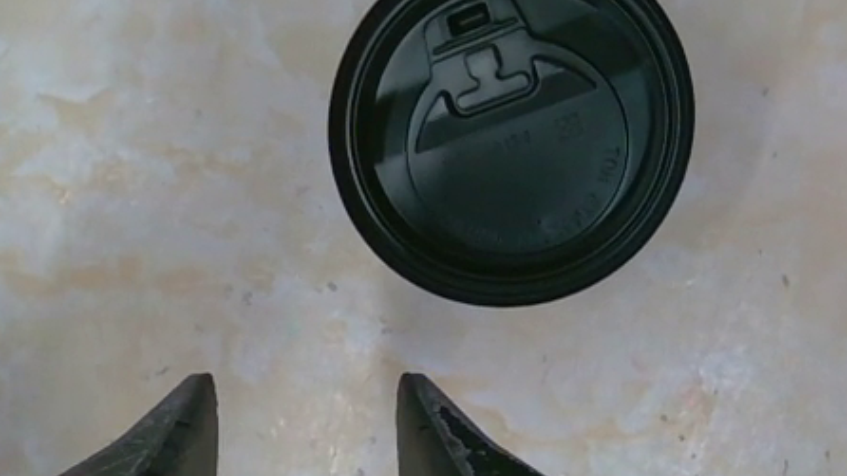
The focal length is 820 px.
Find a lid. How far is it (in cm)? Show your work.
Location: (509, 112)
Endpoints: (331, 121), (692, 121)
Size in pixels = 692 − 331 = 361 px
Real size ≈ 9.2 cm
Distance from the camera = focal length × real size / size in pixels = 820 × 9.2 / 361 = 20.9 cm
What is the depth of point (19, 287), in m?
0.28
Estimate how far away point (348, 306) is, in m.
0.26
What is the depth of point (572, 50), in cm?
21.5
